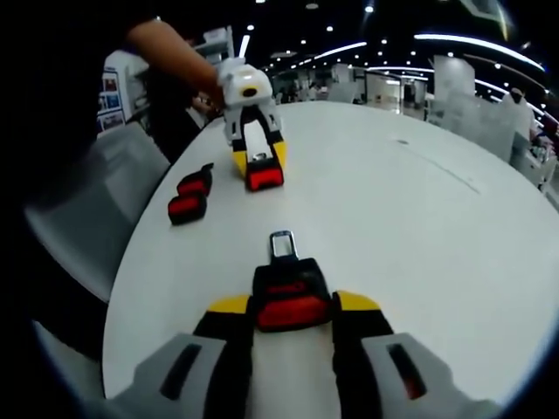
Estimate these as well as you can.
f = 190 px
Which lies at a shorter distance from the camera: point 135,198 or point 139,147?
Point 135,198.

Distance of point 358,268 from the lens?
146 millimeters.

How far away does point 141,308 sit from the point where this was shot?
122 millimeters.

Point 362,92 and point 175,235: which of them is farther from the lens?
Point 362,92.

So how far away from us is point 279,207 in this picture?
226 millimeters.

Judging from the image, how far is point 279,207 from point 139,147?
416 millimeters.

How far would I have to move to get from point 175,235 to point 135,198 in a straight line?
190 millimeters.

